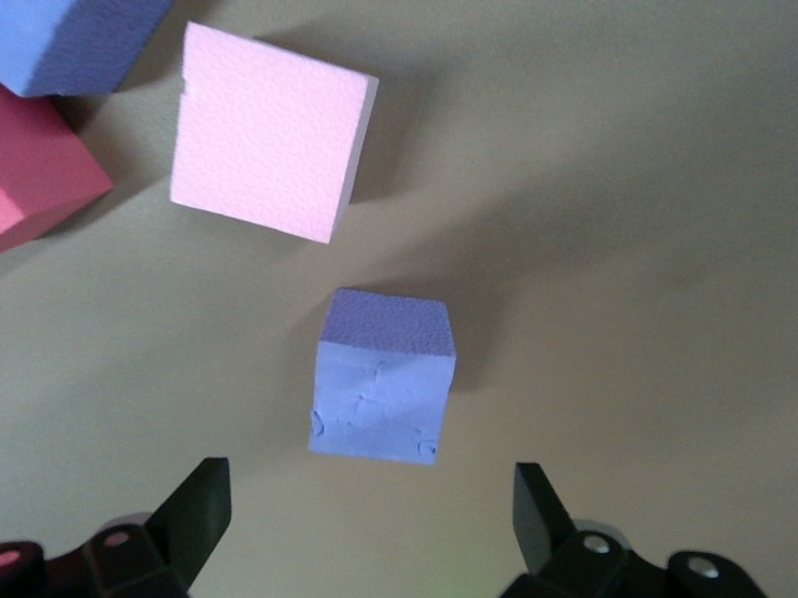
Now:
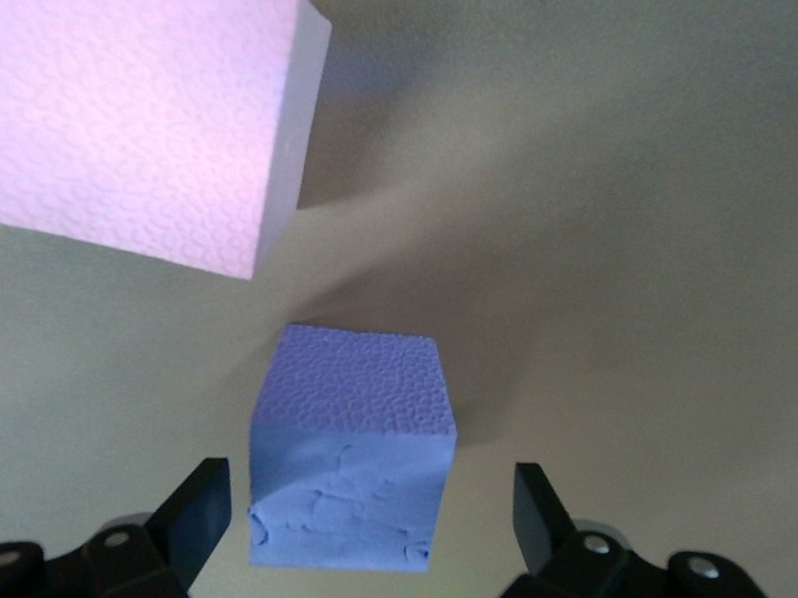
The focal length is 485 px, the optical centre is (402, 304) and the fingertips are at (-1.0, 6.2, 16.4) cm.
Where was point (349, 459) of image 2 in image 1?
[382, 372]
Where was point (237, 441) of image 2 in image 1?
[295, 376]
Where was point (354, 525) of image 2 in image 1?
[384, 423]
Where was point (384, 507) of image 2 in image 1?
[405, 411]
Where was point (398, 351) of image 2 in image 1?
[418, 308]
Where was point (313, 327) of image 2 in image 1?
[356, 290]
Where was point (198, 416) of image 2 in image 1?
[268, 357]
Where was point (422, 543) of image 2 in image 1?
[430, 441]
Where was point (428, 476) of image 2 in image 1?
[436, 387]
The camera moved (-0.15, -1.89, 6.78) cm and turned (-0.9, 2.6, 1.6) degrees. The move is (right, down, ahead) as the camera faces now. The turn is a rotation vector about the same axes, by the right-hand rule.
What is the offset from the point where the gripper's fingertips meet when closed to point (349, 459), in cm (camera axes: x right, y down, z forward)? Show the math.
Match in image 1: (382, 372)
Lens distortion: small
Corrected for the turn = (382, 372) rotated by (0.9, -2.6, -1.6) degrees = (362, 365)
Parallax in y = 365 - 459 = -94 px
Pixels from centre = 365 - 304 = 61 px
Depth = (focal length * move down - pixels from centre * move ahead) / parallax = (485 * (-1.89) - 61 * 6.78) / (-94) = (-916.65 - 413.58) / (-94) = -1330.23 / (-94) = 14.2 cm
Right of the camera = (x - centre x) * depth / focal length = (349 - 402) * 14.2 / 485 = -1.6 cm
Down from the camera = (y - centre y) * depth / focal length = (459 - 304) * 14.2 / 485 = 4.5 cm
Offset = (right, down, depth) - fingertips = (-1.6, 4.5, 14.2) - (-1.0, 6.2, 16.4) = (-0.6, -1.7, -2.2) cm
Between the fingers? no
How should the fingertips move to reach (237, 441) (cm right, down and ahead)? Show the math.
Match in image 1: (295, 376)
Lens distortion: small
Corrected for the turn = (295, 376) rotated by (0.9, -2.6, -1.6) degrees = (274, 372)
Parallax in y = 372 - 441 = -69 px
Pixels from centre = 372 - 304 = 68 px
Depth = (focal length * move down - pixels from centre * move ahead) / parallax = (485 * (-1.89) - 68 * 6.78) / (-69) = (-916.65 - 461.04) / (-69) = -1377.69 / (-69) = 20.0 cm
Right of the camera = (x - centre x) * depth / focal length = (237 - 402) * 20.0 / 485 = -6.8 cm
Down from the camera = (y - centre y) * depth / focal length = (441 - 304) * 20.0 / 485 = 5.6 cm
Offset = (right, down, depth) - fingertips = (-6.8, 5.6, 20.0) - (-1.0, 6.2, 16.4) = (-5.8, -0.6, 3.6) cm
Between the fingers? no
